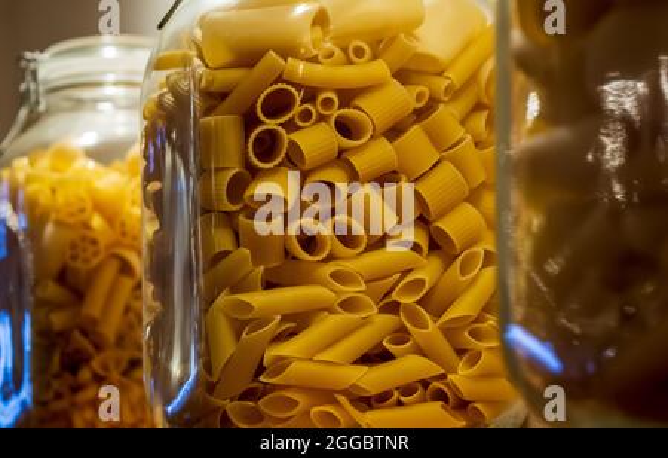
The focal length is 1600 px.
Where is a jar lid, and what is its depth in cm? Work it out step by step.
Location: (94, 61)
Edges: (37, 69), (150, 52)
Size in the image = √((150 - 37)² + (69 - 52)²) = 114 px
Real size ≈ 9.5 cm
Distance from the camera = focal length · real size / size in the image = 1600 · 9.5 / 114 = 133.3 cm
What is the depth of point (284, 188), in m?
0.961
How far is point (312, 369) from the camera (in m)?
0.951
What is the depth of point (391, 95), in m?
0.978
